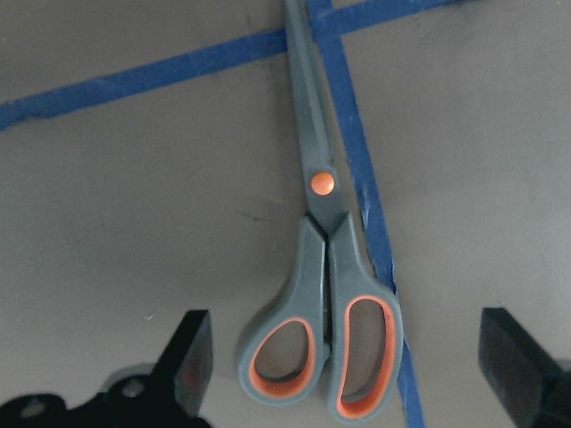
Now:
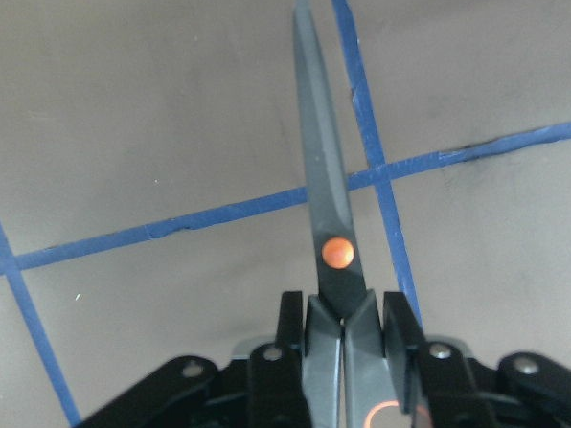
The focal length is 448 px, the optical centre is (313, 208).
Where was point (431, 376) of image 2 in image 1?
on the gripper
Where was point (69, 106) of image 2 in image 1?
out of view
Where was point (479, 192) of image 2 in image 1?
[468, 53]
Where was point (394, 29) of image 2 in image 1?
out of view
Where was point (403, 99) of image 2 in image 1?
out of view
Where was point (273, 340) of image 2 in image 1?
on the gripper
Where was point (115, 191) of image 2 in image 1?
out of view
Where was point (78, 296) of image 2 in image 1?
out of view
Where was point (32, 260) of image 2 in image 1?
out of view
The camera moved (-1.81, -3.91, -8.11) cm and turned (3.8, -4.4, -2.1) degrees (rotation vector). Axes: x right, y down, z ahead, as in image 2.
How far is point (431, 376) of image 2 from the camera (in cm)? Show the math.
In image 1: it moves with the camera, so can't triangulate
Depth by eye ≈ 10.1 cm
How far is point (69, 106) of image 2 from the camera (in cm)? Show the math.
In image 1: out of view, so can't triangulate
Depth by eye ≈ 25.1 cm
